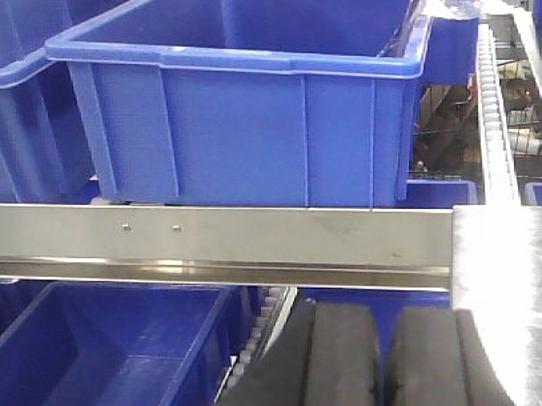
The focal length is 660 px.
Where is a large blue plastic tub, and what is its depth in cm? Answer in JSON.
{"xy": [237, 85], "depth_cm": 59.5}
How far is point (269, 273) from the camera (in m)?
0.690
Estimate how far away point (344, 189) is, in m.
0.645
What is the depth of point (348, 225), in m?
0.656
